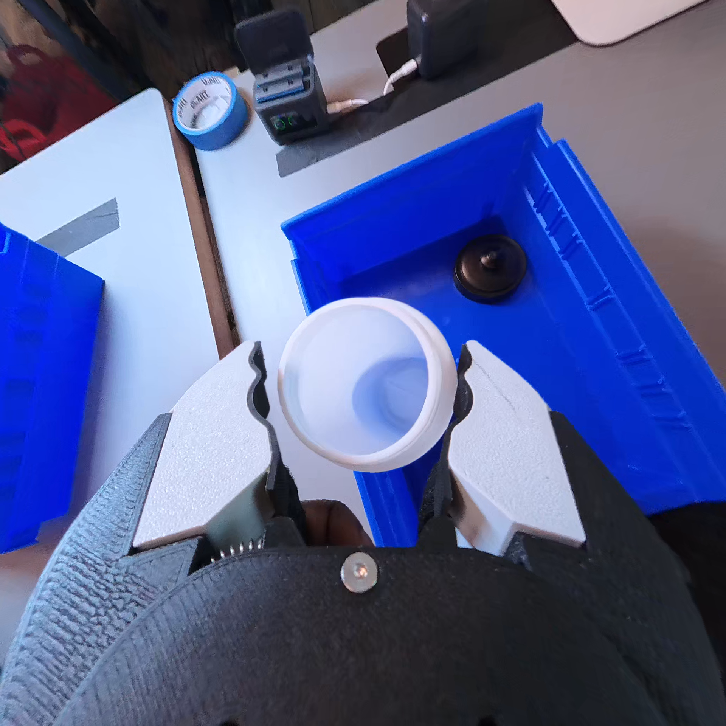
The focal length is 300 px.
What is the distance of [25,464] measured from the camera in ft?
0.935

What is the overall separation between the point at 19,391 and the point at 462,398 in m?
0.396

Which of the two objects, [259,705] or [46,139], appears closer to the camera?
[259,705]

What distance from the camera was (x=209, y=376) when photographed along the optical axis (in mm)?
101

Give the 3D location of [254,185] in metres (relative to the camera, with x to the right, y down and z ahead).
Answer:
(-0.139, -0.227, 0.389)

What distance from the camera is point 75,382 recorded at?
333 millimetres

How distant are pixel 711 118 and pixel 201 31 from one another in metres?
2.088

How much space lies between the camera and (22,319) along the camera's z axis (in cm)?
28.7

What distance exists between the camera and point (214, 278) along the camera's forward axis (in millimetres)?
360

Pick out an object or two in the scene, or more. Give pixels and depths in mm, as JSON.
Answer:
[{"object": "blue bin", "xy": [35, 377], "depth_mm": 296}, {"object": "black lid", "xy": [490, 268], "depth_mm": 281}, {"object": "pale tabletop", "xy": [149, 298], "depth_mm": 349}, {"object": "white bottle", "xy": [367, 383], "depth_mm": 132}]

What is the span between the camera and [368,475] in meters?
0.209

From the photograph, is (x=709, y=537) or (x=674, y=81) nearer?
(x=709, y=537)

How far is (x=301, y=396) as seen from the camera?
0.123 meters

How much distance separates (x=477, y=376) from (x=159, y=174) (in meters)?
0.468

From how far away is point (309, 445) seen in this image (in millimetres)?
117

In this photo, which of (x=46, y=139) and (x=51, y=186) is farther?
(x=46, y=139)

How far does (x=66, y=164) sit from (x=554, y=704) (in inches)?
25.87

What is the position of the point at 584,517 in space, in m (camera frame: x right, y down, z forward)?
(0.044, 0.031, 0.061)
